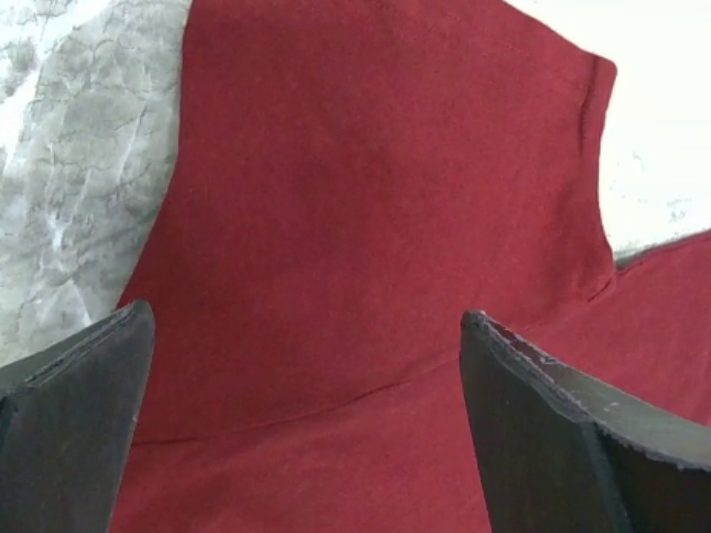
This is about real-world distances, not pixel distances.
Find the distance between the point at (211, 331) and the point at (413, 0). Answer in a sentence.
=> My estimate is 131 millimeters.
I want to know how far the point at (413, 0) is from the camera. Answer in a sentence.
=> Its depth is about 204 millimeters.
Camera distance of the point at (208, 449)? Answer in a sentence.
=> Its depth is about 201 millimeters.
